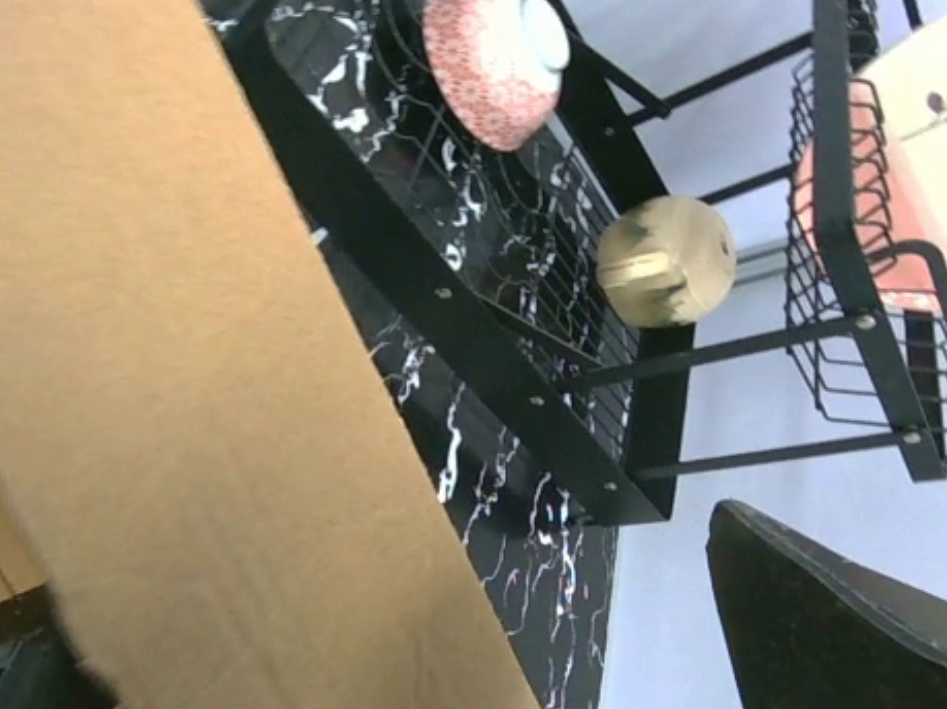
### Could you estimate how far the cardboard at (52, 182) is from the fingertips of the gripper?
roughly 8.8 cm

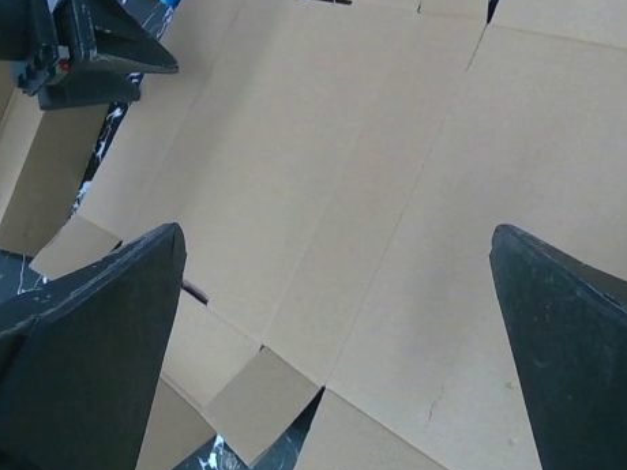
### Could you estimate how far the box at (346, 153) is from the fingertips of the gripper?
roughly 23.0 cm

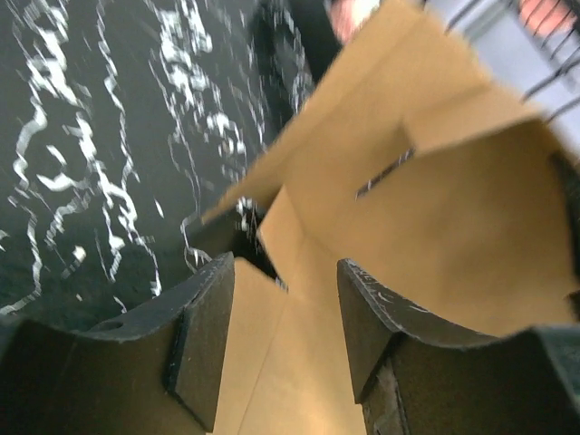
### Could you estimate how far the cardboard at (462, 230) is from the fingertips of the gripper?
roughly 18.7 cm

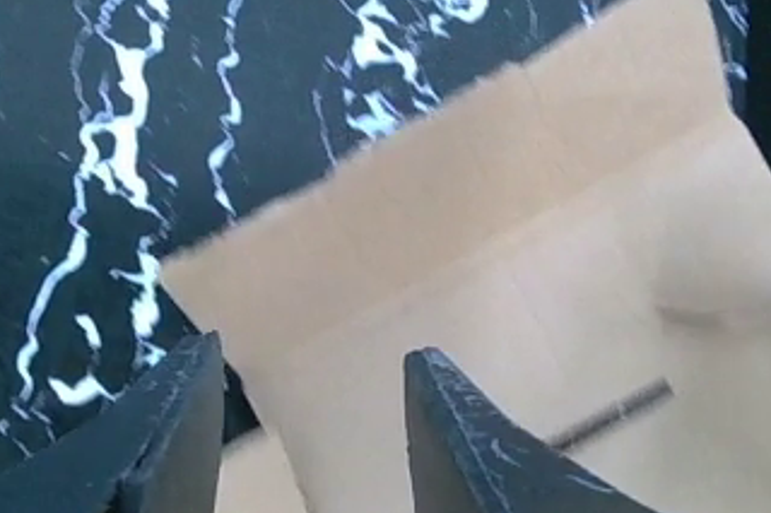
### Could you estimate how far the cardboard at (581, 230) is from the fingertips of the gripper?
roughly 16.4 cm

